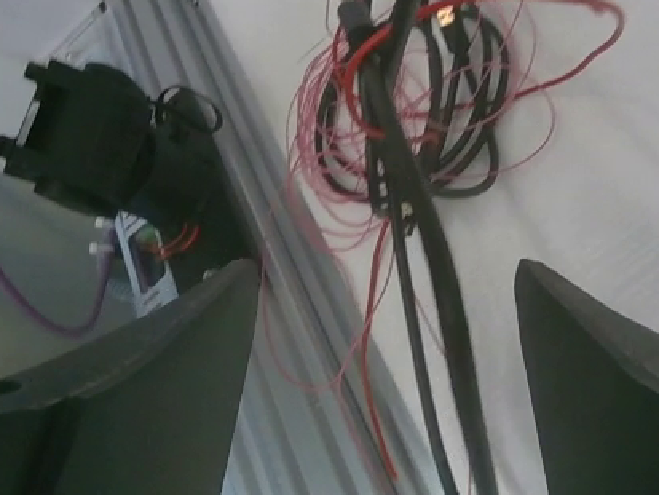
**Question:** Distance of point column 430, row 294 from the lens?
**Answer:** 14.3 inches

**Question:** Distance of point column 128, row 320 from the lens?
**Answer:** 19.8 inches

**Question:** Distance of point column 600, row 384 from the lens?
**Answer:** 3.6 inches

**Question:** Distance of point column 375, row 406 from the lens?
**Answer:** 14.3 inches

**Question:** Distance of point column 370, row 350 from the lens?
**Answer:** 14.8 inches

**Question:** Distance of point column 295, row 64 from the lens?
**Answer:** 19.1 inches

